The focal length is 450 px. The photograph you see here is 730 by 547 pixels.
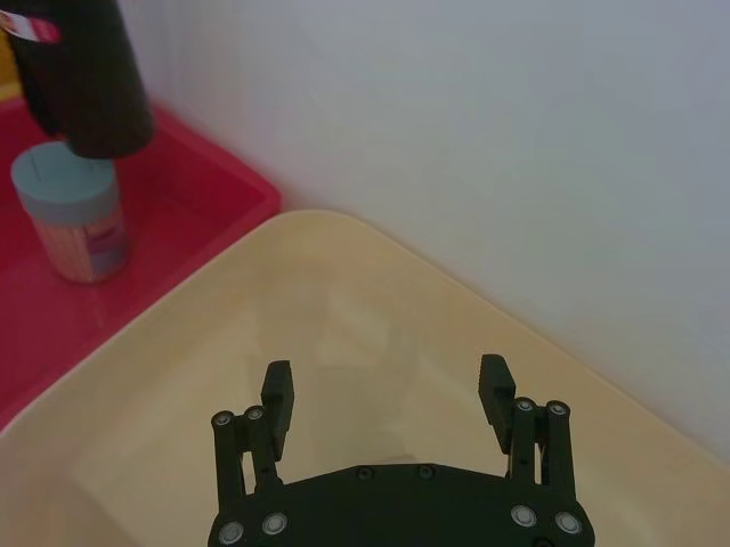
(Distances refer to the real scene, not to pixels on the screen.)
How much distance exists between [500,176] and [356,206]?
0.109m

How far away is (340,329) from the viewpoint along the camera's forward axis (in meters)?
0.312

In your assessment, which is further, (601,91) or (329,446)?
(329,446)

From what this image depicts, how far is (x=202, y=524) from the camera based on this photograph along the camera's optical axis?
0.757ft

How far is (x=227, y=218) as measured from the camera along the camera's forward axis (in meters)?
0.333

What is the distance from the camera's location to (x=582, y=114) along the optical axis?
0.198 metres

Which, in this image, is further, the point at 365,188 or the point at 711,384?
the point at 365,188

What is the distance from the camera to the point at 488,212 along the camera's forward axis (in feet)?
0.839

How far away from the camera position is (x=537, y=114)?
0.209 meters

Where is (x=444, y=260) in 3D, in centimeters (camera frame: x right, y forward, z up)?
(5.0, 28.9, 0.8)

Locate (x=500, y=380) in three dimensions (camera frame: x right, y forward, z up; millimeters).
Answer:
(48, 161, -38)

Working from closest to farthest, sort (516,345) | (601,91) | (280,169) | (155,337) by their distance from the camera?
(601,91)
(155,337)
(516,345)
(280,169)

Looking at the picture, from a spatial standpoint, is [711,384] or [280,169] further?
[280,169]

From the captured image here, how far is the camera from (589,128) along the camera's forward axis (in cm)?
19.9

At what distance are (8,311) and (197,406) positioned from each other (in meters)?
0.132

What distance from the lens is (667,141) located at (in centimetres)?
18.4

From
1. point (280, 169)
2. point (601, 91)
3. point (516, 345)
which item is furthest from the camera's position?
point (280, 169)

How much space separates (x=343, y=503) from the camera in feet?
0.343

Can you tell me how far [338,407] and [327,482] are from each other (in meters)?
0.177

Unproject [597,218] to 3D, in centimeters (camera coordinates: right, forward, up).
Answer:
(11.3, 22.0, 2.7)

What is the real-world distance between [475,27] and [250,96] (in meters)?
0.171

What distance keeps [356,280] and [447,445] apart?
121mm

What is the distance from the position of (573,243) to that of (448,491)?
171mm
